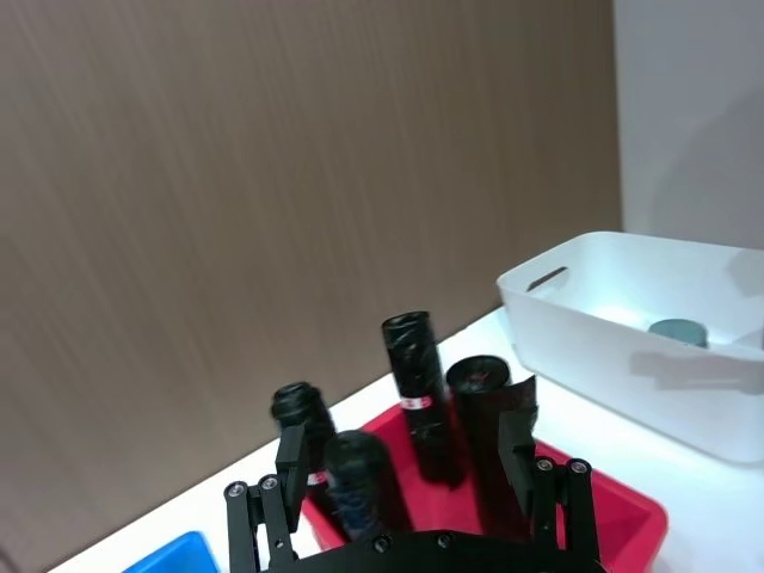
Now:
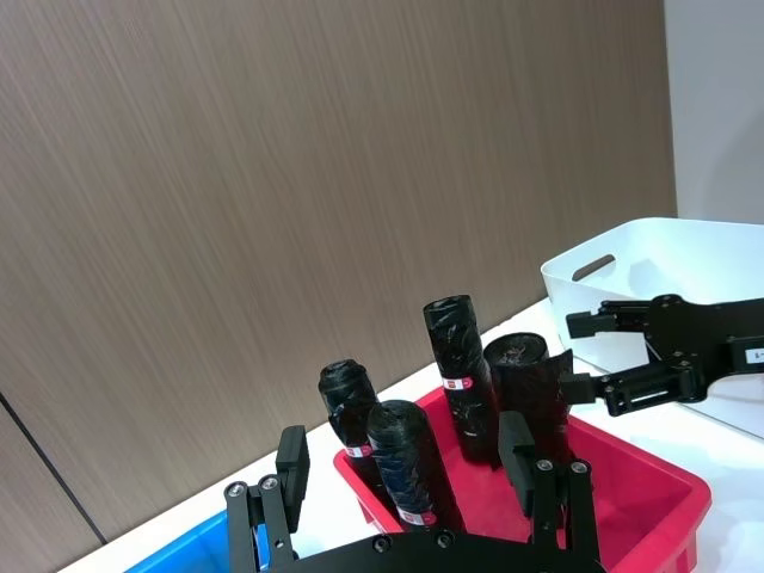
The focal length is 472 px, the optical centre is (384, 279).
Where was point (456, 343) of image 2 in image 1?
[416, 362]
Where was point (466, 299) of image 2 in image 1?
[425, 316]
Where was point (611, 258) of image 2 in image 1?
[564, 269]
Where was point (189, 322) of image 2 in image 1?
[126, 336]
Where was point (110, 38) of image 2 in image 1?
[35, 18]
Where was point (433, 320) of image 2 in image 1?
[392, 338]
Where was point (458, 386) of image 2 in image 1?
[417, 405]
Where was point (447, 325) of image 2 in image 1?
[406, 343]
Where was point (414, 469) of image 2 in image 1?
[375, 507]
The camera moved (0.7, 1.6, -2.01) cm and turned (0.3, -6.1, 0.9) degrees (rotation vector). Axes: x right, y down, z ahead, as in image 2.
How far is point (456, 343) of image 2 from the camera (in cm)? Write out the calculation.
Match in image 1: (416, 362)
Lens distortion: small
Corrected for the turn = (416, 362) rotated by (-0.3, 6.1, -0.9) degrees = (468, 365)
Shift in y = 365 - 343 = 22 px
Pixels from centre = 365 - 279 = 86 px
Depth = (focal length * move down - pixels from centre * move ahead) / shift = (472 * 1.6 - 86 * (-2.01)) / 22 = (755.2 - (-172.86)) / 22 = 928.06 / 22 = 42.2 cm
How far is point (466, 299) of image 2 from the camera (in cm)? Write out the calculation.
Match in image 1: (425, 316)
Lens distortion: small
Corrected for the turn = (425, 316) rotated by (-0.3, 6.1, -0.9) degrees = (477, 318)
Shift in y = 318 - 299 = 19 px
Pixels from centre = 318 - 279 = 39 px
Depth = (focal length * move down - pixels from centre * move ahead) / shift = (472 * 1.6 - 39 * (-2.01)) / 19 = (755.2 - (-78.39)) / 19 = 833.59 / 19 = 43.9 cm
